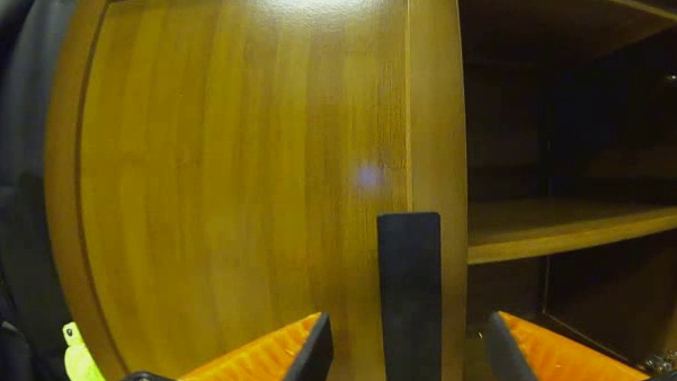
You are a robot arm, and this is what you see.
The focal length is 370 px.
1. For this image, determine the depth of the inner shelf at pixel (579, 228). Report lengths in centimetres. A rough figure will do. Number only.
22
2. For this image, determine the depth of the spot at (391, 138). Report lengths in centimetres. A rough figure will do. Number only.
18
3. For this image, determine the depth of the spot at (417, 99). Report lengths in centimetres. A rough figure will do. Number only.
18
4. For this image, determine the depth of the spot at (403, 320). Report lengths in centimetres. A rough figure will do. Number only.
15
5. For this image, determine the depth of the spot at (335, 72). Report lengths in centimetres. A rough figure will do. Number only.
18
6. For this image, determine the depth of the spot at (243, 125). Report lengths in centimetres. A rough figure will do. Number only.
18
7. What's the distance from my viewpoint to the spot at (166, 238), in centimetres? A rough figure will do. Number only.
18
